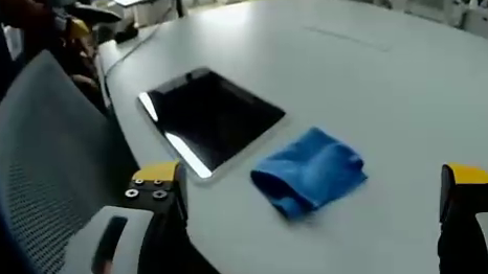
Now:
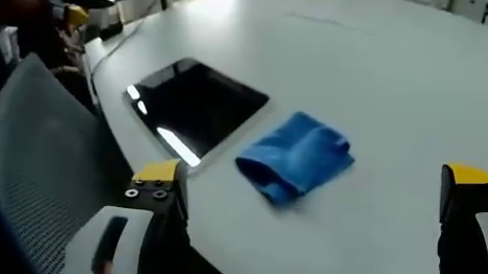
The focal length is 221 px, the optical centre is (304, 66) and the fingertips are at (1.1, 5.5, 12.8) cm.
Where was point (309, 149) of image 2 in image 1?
[325, 165]
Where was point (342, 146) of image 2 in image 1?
[356, 163]
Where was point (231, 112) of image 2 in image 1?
[241, 121]
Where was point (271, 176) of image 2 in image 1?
[286, 190]
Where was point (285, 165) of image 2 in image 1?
[300, 180]
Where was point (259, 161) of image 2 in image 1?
[274, 175]
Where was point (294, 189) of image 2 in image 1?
[308, 204]
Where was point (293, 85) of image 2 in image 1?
[308, 99]
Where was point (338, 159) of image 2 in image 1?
[352, 176]
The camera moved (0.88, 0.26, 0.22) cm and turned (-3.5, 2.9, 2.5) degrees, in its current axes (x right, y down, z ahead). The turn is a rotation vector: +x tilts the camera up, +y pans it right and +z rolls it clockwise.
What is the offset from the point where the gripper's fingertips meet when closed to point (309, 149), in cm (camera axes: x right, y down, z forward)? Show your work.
Match in image 1: (325, 165)
Lens distortion: small
Without the rotation = (325, 165) rotated by (3.5, -2.9, -2.5) degrees = (317, 148)
Shift in x = 317 - 309 = 8 px, too small to triangulate
Estimated depth ≈ 21.6 cm
Right of the camera ≈ 0.6 cm
Down from the camera ≈ 8.5 cm
Offset = (right, down, depth) - fingertips = (0.6, 8.5, 21.6) - (1.1, 5.5, 12.8) = (-0.5, 3.0, 8.8) cm
Would closing now pinch that exact spot? no
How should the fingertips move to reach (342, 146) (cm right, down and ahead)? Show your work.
Match in image 1: (356, 163)
Lens distortion: too large to triangulate
Estimated depth ≈ 22.2 cm
Right of the camera ≈ 4.1 cm
Down from the camera ≈ 8.5 cm
Offset = (right, down, depth) - fingertips = (4.1, 8.5, 22.2) - (1.1, 5.5, 12.8) = (3.0, 3.0, 9.4) cm
Would closing now pinch that exact spot? no
